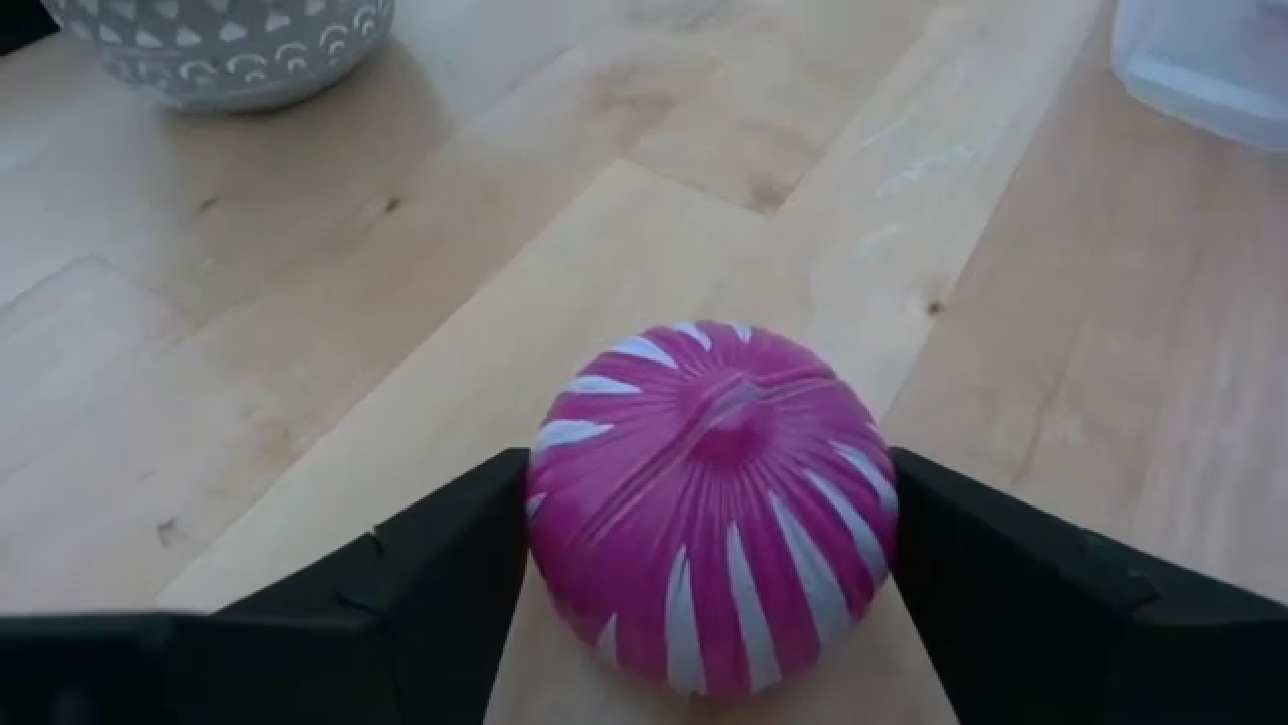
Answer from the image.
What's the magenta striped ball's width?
4.9cm, roughly.
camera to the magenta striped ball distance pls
I'd estimate 7.9cm.
